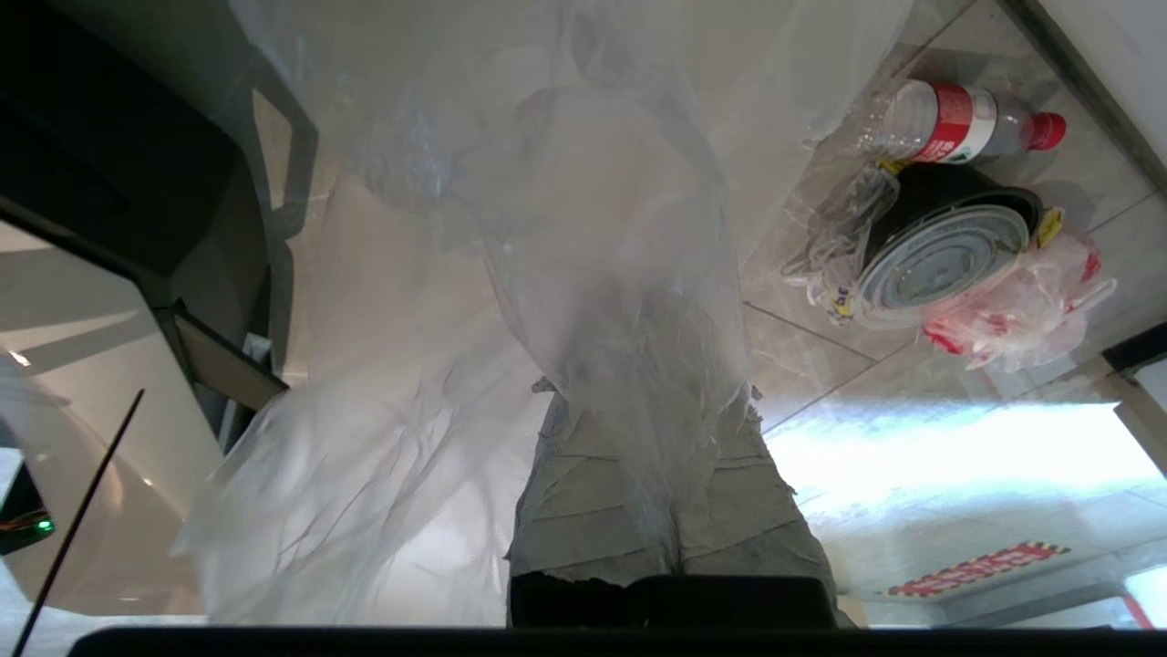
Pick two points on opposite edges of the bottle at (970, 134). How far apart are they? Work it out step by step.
True size ≈ 6.2 cm
Edge pixels: (968, 162), (974, 88)
Apparent size = √((974 - 968)² + (162 - 88)²) = 74 px
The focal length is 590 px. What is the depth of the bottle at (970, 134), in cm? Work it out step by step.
Distance from the camera = focal length · true size / apparent size = 590 · 6.2 / 74 = 49.4 cm
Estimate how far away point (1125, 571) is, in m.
2.487
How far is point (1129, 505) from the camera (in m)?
1.783
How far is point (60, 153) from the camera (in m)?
0.278
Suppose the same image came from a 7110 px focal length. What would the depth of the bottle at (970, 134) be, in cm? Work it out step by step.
Distance from the camera = focal length · true size / apparent size = 7110 · 6.2 / 74 = 595.7 cm
